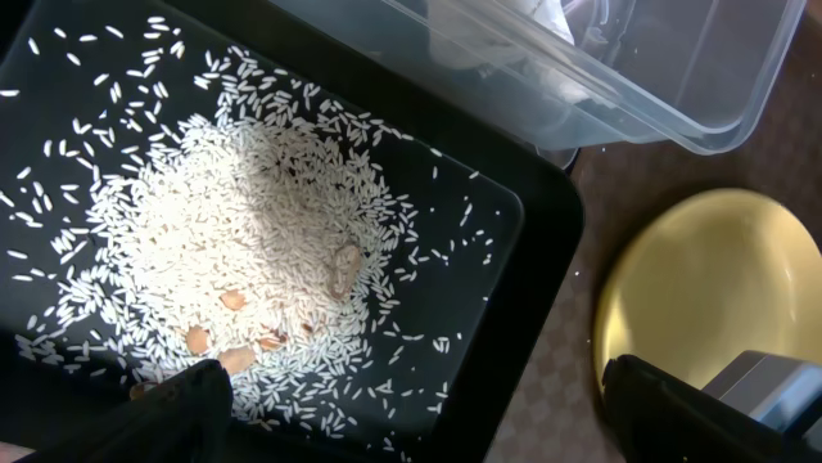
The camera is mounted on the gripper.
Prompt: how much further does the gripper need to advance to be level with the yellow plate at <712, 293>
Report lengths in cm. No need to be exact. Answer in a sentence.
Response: The yellow plate at <712, 293> is 16 cm ahead.

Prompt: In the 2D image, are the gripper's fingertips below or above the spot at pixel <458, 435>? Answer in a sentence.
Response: The gripper's fingertips appear above the spot at pixel <458, 435> in the 2D image.

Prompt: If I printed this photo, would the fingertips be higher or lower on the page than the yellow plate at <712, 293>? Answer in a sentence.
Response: In the photo, the fingertips appear lower than the yellow plate at <712, 293>.

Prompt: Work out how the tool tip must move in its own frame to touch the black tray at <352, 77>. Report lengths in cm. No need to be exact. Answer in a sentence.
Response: The move is 3 cm to the left, 5 cm up and 13 cm forward.

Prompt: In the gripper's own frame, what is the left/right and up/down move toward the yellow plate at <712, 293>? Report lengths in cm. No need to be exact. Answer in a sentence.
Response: In gripper coordinates, pointing the fingers straight at the yellow plate at <712, 293> calls for a shift of 20 cm to the right and 9 cm down.

